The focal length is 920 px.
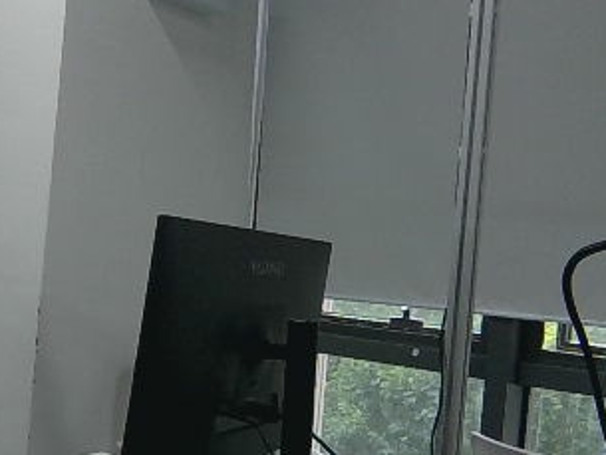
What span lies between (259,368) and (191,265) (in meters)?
0.25

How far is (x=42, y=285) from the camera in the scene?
228.9 centimetres

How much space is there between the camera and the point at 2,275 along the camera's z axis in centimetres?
234.1

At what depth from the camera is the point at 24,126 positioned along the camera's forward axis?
2.35 metres

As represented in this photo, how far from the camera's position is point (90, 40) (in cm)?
241.8

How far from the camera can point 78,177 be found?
7.837ft

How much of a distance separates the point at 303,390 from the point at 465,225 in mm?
370

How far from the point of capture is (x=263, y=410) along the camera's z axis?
4.131 ft

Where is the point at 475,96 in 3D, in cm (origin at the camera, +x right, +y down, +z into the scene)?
(24.9, -19.1, 140.4)

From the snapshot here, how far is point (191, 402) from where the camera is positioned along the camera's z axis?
3.551ft

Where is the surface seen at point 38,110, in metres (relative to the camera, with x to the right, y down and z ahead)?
(-0.680, -0.305, 2.332)

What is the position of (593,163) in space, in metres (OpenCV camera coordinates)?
(0.747, -0.163, 2.534)

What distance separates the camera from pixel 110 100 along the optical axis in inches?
97.91

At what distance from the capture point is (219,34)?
2.92 metres
